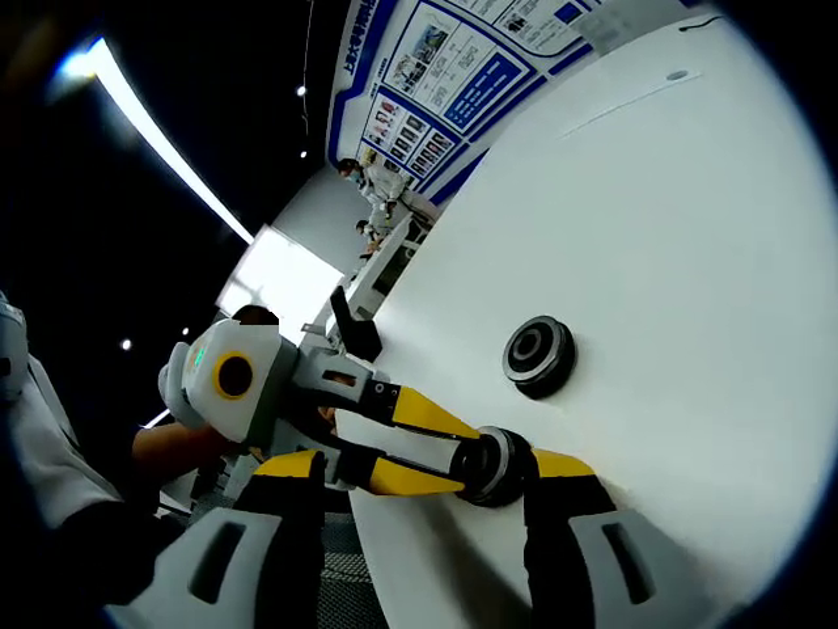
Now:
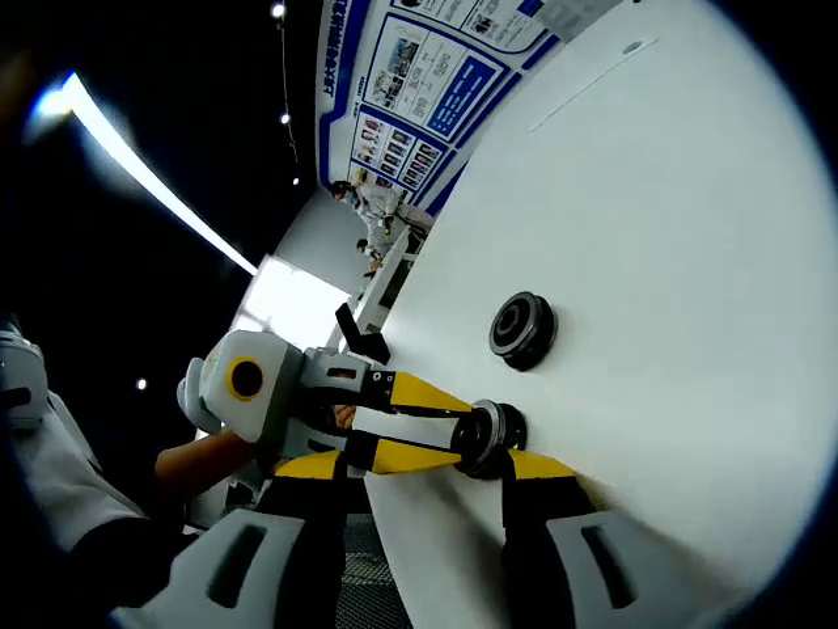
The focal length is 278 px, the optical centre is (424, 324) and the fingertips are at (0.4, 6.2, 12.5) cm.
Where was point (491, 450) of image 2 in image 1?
[499, 481]
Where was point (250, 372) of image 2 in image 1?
[240, 370]
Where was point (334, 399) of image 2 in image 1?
[328, 402]
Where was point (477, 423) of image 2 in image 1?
[484, 451]
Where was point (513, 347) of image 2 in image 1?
[531, 376]
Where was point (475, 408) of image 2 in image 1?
[483, 434]
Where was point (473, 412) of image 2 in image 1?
[480, 438]
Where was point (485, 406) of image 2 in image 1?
[493, 434]
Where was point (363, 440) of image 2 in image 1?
[359, 456]
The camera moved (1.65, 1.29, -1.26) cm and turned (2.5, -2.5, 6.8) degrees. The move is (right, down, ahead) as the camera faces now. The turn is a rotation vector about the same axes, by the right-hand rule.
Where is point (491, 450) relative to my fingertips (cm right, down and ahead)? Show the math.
Match in image 1: (499, 481)
Lens distortion: too large to triangulate
Depth ≈ 11.6 cm
Right of the camera ≈ 3.1 cm
Down from the camera ≈ 5.8 cm
Offset = (right, down, depth) - fingertips = (3.1, 5.8, 11.6) - (0.4, 6.2, 12.5) = (2.7, -0.4, -0.9) cm
Would the fingertips close on that exact spot? maybe
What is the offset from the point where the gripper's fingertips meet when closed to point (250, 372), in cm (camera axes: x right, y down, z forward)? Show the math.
Match in image 1: (240, 370)
Lens distortion: too large to triangulate
Depth ≈ 14.1 cm
Right of the camera ≈ -10.4 cm
Down from the camera ≈ 2.9 cm
Offset = (right, down, depth) - fingertips = (-10.4, 2.9, 14.1) - (0.4, 6.2, 12.5) = (-10.8, -3.3, 1.6) cm
Would the fingertips close on that exact spot? no
